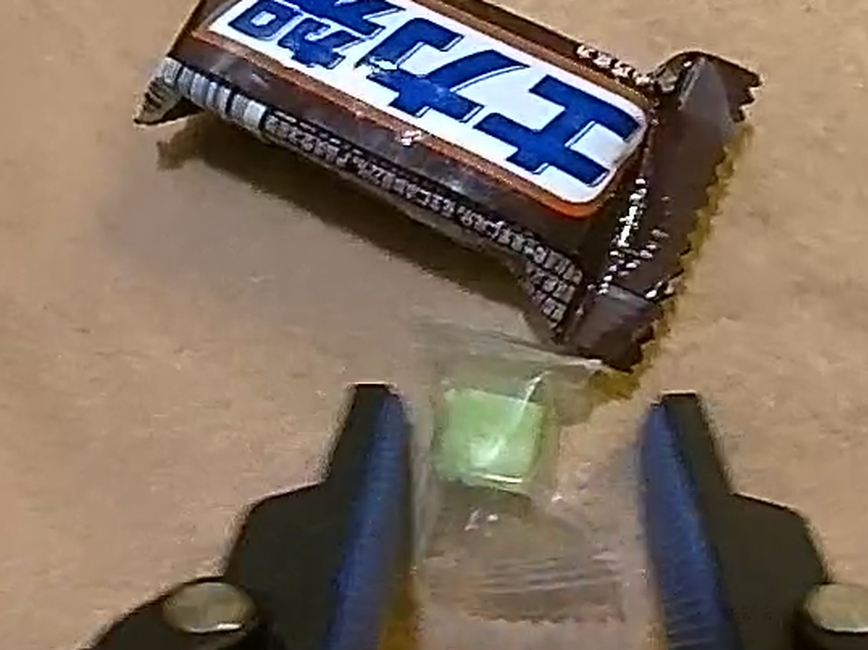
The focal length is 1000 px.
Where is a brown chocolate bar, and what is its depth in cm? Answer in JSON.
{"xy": [565, 158], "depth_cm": 11.9}
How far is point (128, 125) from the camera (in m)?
0.146
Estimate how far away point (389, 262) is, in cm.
13.6
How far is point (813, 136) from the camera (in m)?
0.135
